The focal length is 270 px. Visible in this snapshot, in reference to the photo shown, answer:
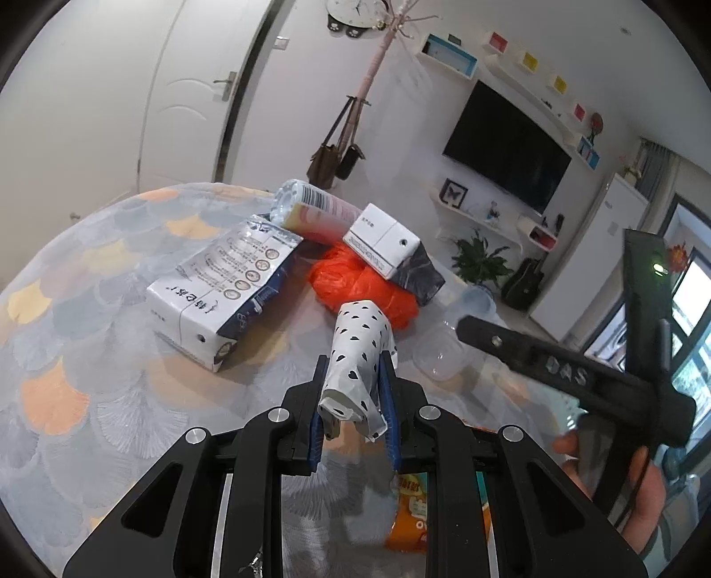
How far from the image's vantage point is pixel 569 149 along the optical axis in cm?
149.4

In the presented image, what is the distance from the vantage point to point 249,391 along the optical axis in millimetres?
152

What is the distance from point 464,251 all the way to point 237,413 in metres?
1.97

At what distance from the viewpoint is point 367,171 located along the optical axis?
1694mm

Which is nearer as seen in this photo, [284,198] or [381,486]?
[381,486]

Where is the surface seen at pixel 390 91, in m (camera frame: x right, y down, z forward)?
(0.223, -1.272, 1.361)

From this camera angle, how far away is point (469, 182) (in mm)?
1738

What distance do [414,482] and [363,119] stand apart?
1813 mm

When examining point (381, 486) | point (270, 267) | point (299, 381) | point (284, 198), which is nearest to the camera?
point (381, 486)

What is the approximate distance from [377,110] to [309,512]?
72.83 inches

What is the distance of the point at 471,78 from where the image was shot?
4.033 feet

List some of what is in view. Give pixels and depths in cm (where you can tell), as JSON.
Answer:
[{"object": "pink-labelled bottle", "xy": [316, 214], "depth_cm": 23.9}, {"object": "scallop-pattern cloth", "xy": [89, 356]}, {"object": "orange plastic bag", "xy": [360, 285], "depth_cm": 19.4}]

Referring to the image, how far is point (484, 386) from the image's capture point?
0.24 meters

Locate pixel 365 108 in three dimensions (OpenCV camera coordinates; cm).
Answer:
(6.1, -116.8, 143.2)

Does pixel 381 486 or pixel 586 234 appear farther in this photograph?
pixel 586 234

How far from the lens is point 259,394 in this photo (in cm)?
15.4

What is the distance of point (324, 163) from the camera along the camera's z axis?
1323 millimetres

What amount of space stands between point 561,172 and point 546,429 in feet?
7.55
